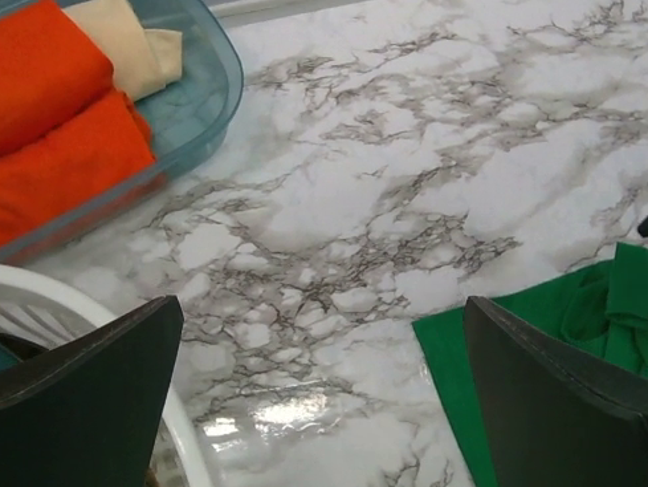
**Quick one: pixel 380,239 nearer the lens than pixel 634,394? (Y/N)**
N

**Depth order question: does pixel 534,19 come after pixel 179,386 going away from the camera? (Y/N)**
Y

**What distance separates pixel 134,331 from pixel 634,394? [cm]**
9.9 cm

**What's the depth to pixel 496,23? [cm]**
58.2 cm

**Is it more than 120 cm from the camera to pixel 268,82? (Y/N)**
N

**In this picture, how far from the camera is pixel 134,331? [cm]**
11.9 cm

